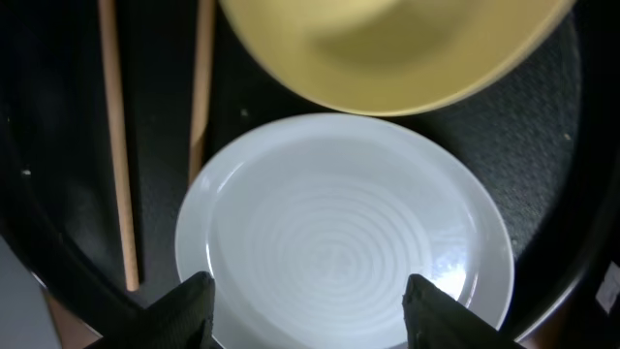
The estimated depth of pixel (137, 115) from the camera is 7.4 in.
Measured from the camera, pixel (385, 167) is 6.6 in away.
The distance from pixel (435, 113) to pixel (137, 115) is 6.6 in.
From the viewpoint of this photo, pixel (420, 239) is 7.0 in away.
